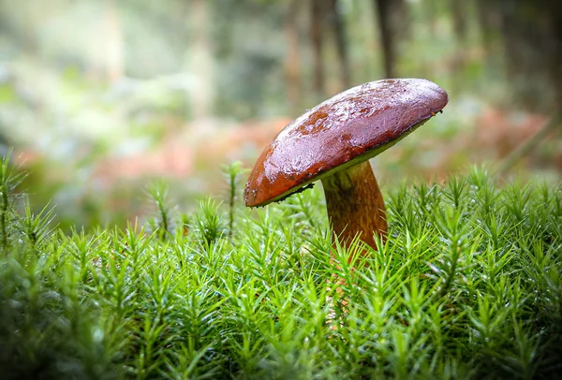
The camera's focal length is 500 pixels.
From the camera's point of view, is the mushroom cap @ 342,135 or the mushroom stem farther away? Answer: The mushroom stem.
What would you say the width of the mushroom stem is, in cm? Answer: 2 cm.
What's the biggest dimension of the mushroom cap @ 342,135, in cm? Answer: 7 cm.
